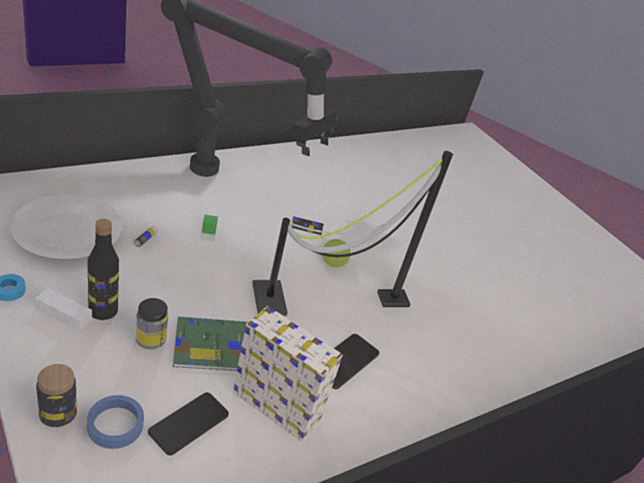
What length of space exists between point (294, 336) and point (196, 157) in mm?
844

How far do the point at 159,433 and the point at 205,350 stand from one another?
8.38 inches

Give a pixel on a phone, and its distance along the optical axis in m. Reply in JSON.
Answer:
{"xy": [187, 423], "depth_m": 1.204}

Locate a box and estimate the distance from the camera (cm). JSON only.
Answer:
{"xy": [285, 373], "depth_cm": 116.9}

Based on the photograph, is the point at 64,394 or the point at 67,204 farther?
the point at 67,204

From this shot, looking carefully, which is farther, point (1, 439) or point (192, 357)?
point (1, 439)

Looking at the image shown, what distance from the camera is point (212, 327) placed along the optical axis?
1397 millimetres

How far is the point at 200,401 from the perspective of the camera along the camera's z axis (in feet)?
4.09

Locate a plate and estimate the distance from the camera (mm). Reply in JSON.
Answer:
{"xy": [62, 225], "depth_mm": 1556}

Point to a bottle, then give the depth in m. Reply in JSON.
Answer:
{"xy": [103, 274], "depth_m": 1.285}

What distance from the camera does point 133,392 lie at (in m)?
1.24

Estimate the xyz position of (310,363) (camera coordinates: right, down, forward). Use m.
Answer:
(-0.020, 0.208, 1.127)

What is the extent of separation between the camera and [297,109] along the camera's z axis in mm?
2074

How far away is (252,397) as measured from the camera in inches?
49.50

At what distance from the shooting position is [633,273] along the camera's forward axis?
190.8 cm

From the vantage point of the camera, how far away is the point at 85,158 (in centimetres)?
180.7

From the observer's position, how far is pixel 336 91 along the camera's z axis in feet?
6.92

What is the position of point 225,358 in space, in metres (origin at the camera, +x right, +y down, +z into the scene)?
(-0.195, 0.238, 1.338)

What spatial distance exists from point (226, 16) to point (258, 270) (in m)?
0.62

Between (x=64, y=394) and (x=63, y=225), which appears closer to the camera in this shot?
(x=64, y=394)

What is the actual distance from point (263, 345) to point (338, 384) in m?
0.25
